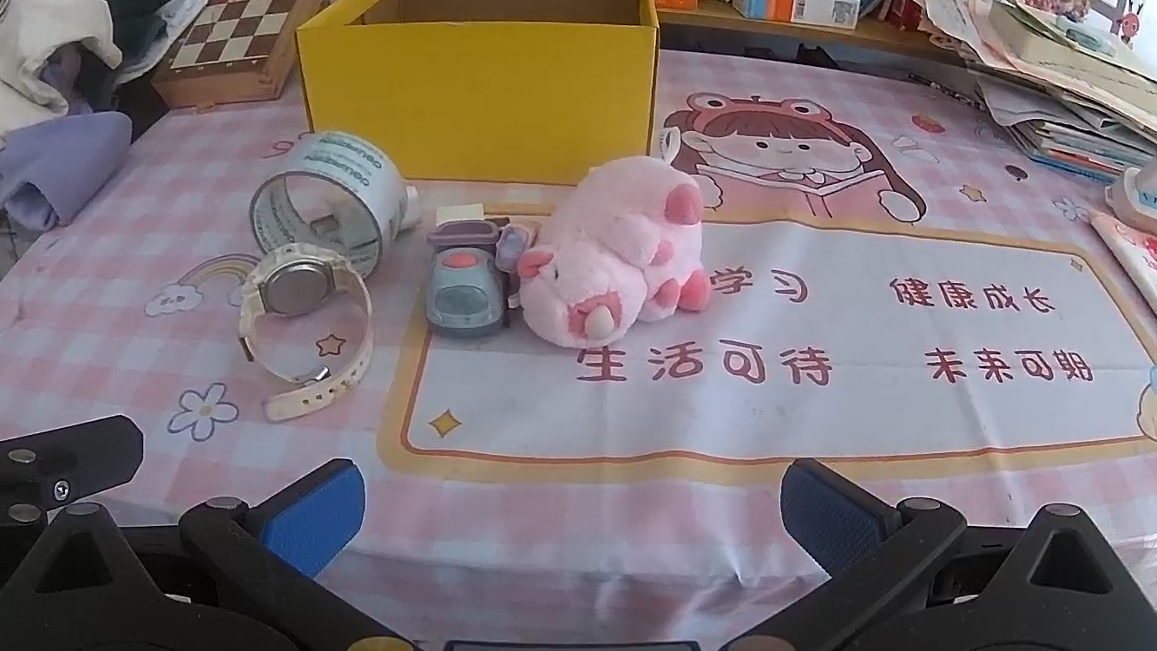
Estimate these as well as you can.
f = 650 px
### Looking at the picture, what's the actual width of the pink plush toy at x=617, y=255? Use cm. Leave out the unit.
9.1

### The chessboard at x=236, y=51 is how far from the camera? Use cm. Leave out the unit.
53.8

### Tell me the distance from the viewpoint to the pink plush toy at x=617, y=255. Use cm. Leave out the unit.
30.2

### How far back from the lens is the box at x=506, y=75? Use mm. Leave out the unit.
387

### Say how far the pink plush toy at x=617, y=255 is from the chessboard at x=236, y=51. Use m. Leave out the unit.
0.480

